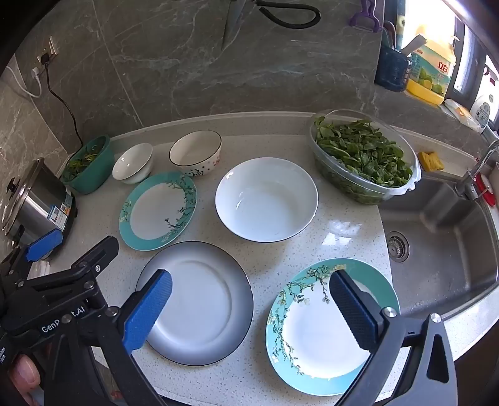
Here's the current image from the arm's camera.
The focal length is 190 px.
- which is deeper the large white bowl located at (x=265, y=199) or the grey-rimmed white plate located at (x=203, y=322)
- The large white bowl sits farther back.
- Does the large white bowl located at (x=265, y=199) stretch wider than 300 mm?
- No
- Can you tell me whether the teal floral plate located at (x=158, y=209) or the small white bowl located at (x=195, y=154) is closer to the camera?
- It looks like the teal floral plate is nearer.
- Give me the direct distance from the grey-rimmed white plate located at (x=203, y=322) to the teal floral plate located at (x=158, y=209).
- Just about 24.0 cm.
